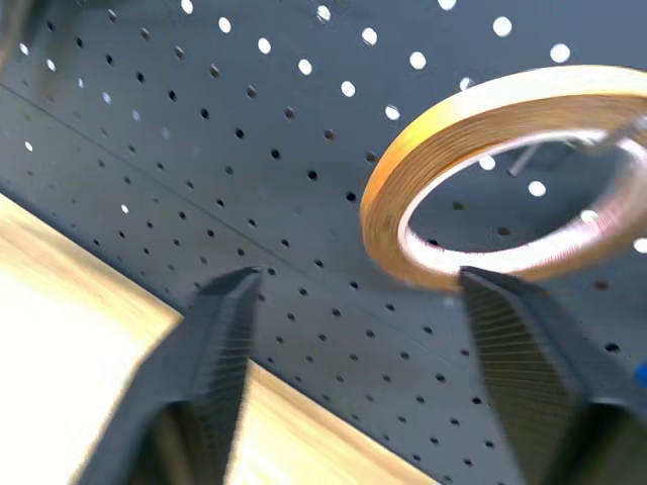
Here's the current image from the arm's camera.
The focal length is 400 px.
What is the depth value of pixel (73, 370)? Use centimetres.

24.1 cm.

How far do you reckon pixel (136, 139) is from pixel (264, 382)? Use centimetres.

18.7 cm.

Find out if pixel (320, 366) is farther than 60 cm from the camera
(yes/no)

No.

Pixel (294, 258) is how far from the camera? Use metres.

0.231 m.

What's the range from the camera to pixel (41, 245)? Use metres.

0.307 m.

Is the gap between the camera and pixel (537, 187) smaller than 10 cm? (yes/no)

No.

